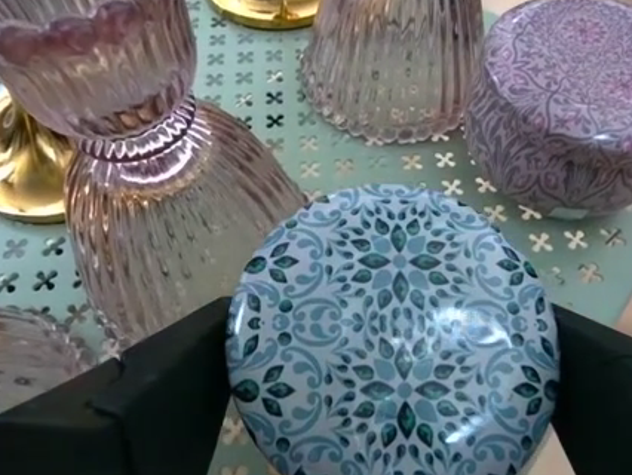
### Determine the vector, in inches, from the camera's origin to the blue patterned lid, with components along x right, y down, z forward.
(0.4, 0.8, 3.1)

